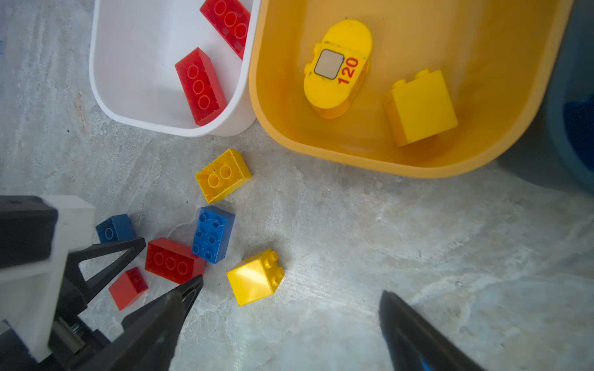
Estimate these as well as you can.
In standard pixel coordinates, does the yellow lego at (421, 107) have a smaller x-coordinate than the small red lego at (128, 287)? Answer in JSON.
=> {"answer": "no"}
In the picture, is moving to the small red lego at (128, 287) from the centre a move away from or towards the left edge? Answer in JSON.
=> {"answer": "towards"}
